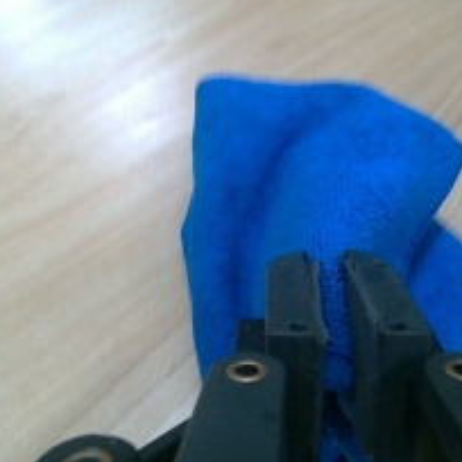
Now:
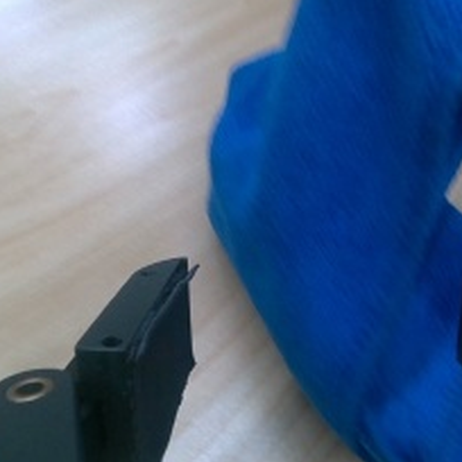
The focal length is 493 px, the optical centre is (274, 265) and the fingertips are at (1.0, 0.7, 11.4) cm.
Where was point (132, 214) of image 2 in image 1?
[114, 214]
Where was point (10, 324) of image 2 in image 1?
out of view
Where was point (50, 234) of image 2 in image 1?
[34, 236]
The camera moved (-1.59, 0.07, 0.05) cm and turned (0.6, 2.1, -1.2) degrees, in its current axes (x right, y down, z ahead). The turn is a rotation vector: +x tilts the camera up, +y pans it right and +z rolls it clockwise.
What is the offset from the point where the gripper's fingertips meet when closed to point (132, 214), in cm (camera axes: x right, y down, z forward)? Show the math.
Match in image 1: (114, 214)
Lens distortion: small
Corrected for the turn = (114, 214) rotated by (-0.6, -2.1, 1.2) degrees = (95, 215)
Disparity in x = 95 - 132 = -37 px
Pixels from centre = 95 - 274 = -179 px
Depth = (focal length * move right - pixels from centre * move ahead) / disparity = (493 * (-1.59) - (-179) * 0.05) / (-37) = (-783.87 - (-8.95)) / (-37) = -774.92 / (-37) = 20.9 cm
Right of the camera = (x - centre x) * depth / focal length = (132 - 274) * 20.9 / 493 = -6.0 cm
Down from the camera = (y - centre y) * depth / focal length = (214 - 265) * 20.9 / 493 = -2.2 cm
From the fingertips = (right, down, depth) - fingertips = (-6.0, -2.2, 20.9) - (1.0, 0.7, 11.4) = (-7.0, -2.9, 9.5) cm
Between the fingers? no
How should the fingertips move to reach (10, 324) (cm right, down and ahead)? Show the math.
Match in image 1: out of view, so can't triangulate
Depth ~ 17.3 cm
Right of the camera = (x - centre x) * depth / focal length = (10 - 274) * 17.3 / 493 = -9.3 cm
Down from the camera = (y - centre y) * depth / focal length = (324 - 265) * 17.3 / 493 = 2.1 cm
From the fingertips = (right, down, depth) - fingertips = (-9.3, 2.1, 17.3) - (1.0, 0.7, 11.4) = (-10.3, 1.4, 5.9) cm
Between the fingers? no
